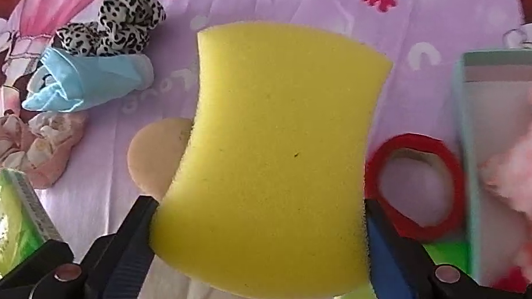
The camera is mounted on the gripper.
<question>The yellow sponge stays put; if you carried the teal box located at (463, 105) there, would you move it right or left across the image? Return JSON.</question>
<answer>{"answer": "left"}</answer>
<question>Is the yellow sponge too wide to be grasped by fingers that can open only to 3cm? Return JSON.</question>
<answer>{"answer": true}</answer>
